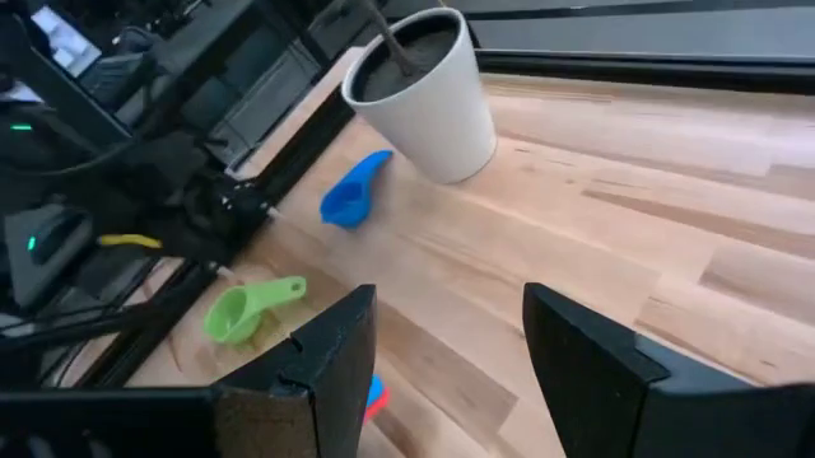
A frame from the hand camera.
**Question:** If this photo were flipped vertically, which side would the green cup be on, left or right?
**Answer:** left

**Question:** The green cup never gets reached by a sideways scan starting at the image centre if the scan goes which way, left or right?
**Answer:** right

